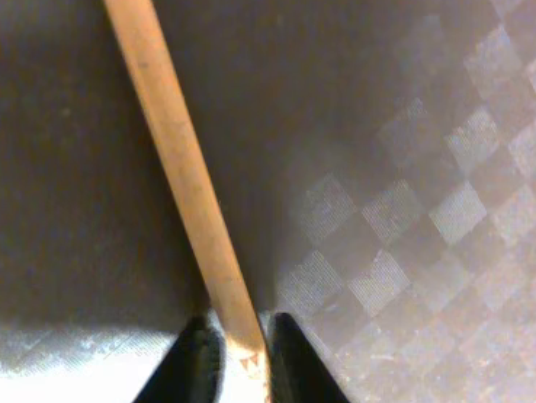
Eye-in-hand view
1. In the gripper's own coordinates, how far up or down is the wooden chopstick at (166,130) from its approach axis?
Go 4.1 centimeters up.
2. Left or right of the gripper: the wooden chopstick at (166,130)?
Left, no doubt.
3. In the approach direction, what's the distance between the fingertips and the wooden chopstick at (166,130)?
1.0 centimeters or so.
